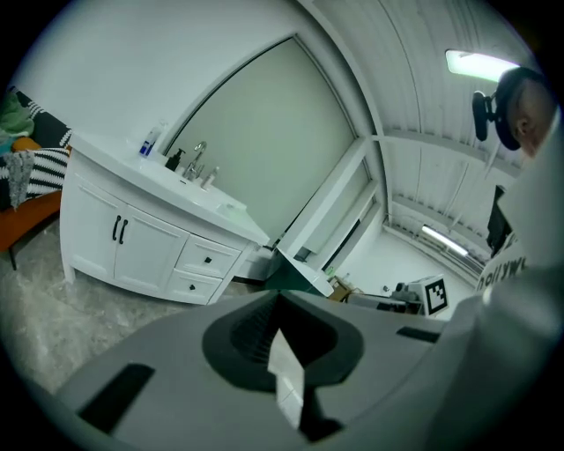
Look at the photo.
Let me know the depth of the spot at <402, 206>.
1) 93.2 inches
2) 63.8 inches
1

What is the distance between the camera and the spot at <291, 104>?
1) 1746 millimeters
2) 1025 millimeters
2

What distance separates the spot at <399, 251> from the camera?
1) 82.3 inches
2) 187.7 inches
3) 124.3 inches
3

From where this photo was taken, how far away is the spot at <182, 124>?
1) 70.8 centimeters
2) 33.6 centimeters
1

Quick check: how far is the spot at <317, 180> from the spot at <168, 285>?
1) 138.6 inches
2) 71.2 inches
2

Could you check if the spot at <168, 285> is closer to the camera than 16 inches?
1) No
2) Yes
1

